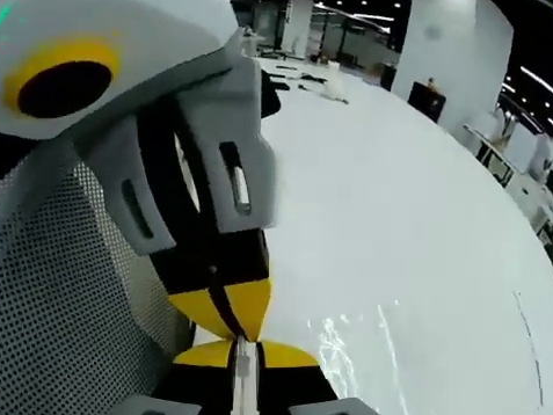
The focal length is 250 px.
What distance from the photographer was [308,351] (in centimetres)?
18.8

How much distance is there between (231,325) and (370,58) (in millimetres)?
5588

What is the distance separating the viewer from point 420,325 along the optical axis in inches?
8.84

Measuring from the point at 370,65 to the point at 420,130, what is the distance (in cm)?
461.9

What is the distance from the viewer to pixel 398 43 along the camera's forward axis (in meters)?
2.375

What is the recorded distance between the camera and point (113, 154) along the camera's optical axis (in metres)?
0.077

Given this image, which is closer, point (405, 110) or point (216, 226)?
point (216, 226)

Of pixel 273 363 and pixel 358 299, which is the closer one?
pixel 273 363

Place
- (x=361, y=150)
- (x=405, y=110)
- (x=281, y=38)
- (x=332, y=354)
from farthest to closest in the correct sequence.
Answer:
(x=281, y=38) → (x=405, y=110) → (x=361, y=150) → (x=332, y=354)

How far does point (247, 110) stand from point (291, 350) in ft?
0.311

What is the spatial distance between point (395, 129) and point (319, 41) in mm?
5135

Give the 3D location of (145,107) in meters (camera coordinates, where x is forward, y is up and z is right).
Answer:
(0.074, 0.037, -0.046)

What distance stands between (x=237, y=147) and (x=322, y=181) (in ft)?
1.028

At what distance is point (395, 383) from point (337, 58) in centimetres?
571.7

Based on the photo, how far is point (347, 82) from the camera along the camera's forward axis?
1192 millimetres

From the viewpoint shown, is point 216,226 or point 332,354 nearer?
point 216,226

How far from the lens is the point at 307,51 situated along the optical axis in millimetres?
4628

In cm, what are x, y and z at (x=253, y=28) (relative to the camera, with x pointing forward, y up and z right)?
(445.1, 407.7, -36.5)

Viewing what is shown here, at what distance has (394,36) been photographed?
2413 mm

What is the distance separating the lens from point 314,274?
0.251 meters

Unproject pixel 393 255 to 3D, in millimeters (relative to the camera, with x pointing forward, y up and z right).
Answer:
(296, -61, 158)

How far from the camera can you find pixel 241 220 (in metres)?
0.091

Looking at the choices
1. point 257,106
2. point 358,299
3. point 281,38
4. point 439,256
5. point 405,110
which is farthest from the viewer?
point 281,38
